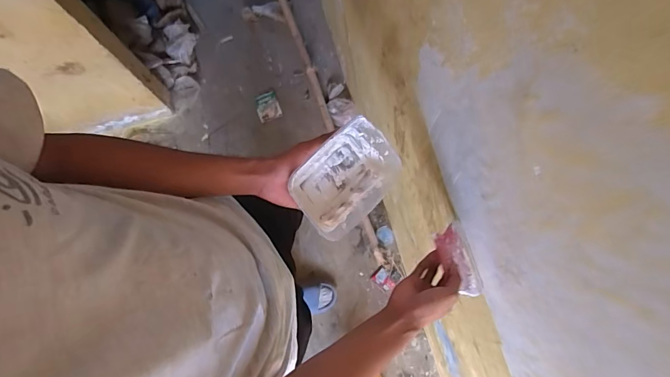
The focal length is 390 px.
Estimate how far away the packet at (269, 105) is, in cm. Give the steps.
Edge pixels: (263, 93), (272, 119)
Physical size: about 11.9 cm
Size in the image = sqrt((272 - 263)^2 + (119 - 93)^2) = 28 px
Depth = focal length * physical size / size in the image = 390 * 11.9 / 28 = 165.8 cm
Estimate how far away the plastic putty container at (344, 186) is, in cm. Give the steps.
Edge pixels: (305, 216), (386, 138)
Physical size: about 17.0 cm
Size in the image = sqrt((386 - 305)^2 + (216 - 138)^2) = 112 px
Depth = focal length * physical size / size in the image = 390 * 17.0 / 112 = 59.2 cm
